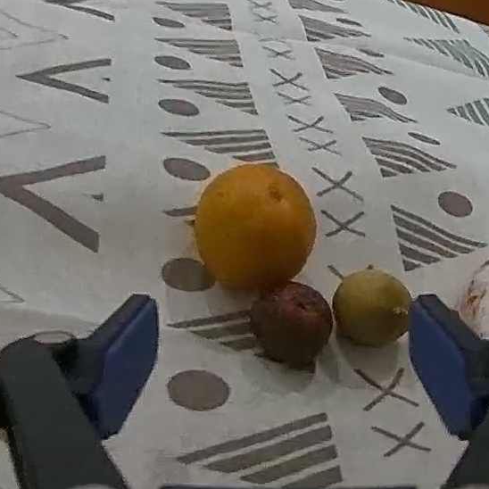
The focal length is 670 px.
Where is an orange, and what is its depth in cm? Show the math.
Position in the image: (256, 225)
Edges: (255, 164), (255, 288)
Size in pixels = 288 − 164 = 124 px
True size ≈ 4.0 cm
Distance from the camera = focal length × true size / size in pixels = 670 × 4.0 / 124 = 21.6 cm
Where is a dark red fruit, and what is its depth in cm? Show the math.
Position in the image: (291, 318)
Edges: (256, 299), (325, 345)
Size in pixels = √((325 − 256)² + (345 − 299)²) = 83 px
True size ≈ 2.5 cm
Distance from the camera = focal length × true size / size in pixels = 670 × 2.5 / 83 = 20.2 cm
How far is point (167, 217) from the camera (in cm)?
23.0
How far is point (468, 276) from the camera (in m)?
0.26
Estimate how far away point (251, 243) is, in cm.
20.3
